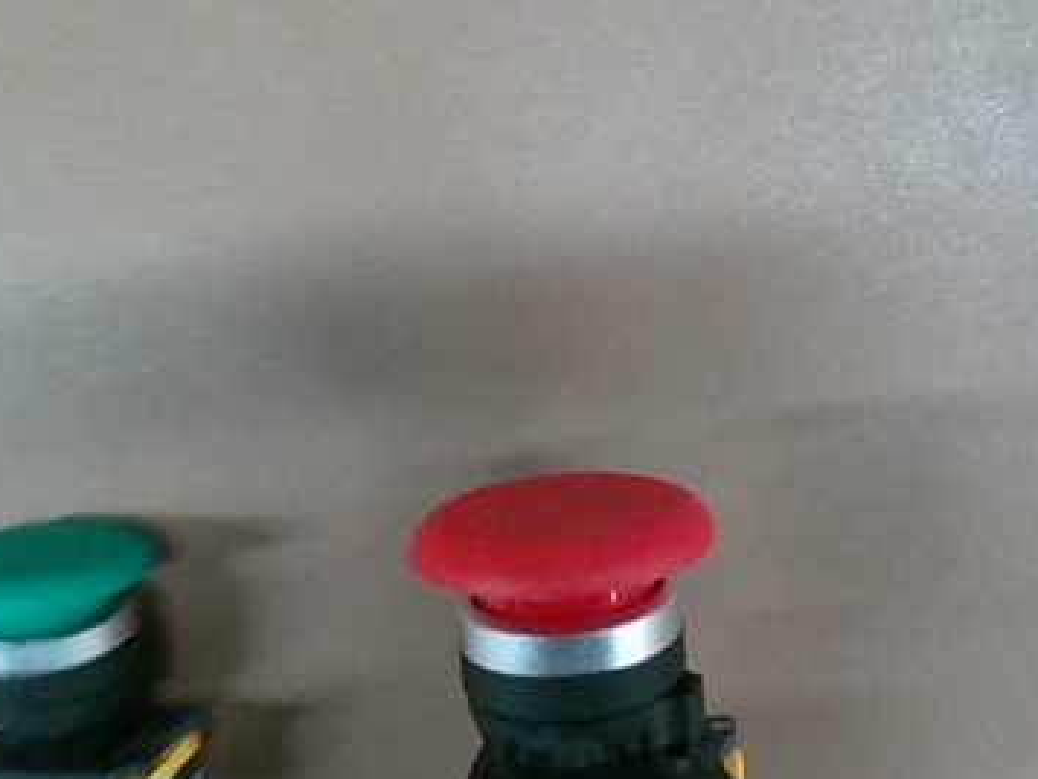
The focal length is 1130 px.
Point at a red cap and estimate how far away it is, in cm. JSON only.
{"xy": [559, 553], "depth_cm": 13.8}
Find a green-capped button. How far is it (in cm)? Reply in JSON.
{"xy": [50, 579], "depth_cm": 19.4}
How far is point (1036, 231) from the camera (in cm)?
19.4
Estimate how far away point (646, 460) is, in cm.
20.7
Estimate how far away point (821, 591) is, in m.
0.211
